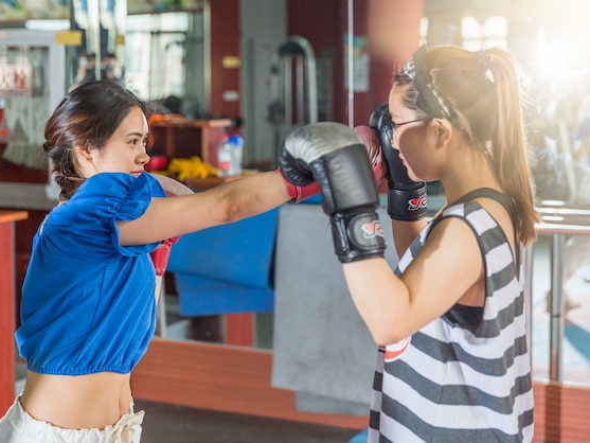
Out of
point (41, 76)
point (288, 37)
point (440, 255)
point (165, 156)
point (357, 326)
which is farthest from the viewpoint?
point (288, 37)

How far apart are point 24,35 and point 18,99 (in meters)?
0.39

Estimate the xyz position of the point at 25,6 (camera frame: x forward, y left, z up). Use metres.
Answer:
(6.00, 1.71, 1.37)

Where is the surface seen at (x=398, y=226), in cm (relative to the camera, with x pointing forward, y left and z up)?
(208, -23, -1)

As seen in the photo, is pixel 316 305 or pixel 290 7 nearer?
pixel 316 305

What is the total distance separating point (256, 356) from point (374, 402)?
9.03ft

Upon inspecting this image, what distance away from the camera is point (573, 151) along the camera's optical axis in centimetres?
615

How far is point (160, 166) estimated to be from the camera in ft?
20.4

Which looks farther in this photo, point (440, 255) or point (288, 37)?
point (288, 37)

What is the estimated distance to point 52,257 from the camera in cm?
188

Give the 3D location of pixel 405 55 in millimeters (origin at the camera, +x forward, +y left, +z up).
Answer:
(5635, -658, 990)

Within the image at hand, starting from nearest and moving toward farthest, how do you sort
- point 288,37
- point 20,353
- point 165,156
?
point 20,353 → point 165,156 → point 288,37

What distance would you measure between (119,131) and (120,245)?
33 centimetres

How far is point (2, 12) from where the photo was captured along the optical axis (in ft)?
19.6

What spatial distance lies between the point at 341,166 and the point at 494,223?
283mm

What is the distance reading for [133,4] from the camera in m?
11.3

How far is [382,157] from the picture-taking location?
211 cm

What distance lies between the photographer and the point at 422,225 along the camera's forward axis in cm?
209

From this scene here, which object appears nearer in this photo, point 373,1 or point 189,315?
point 189,315

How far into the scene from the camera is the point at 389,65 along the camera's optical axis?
20.6 ft

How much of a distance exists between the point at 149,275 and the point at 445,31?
501 cm

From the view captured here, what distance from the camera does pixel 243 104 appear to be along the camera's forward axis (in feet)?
42.1

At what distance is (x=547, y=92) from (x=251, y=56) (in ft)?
25.0
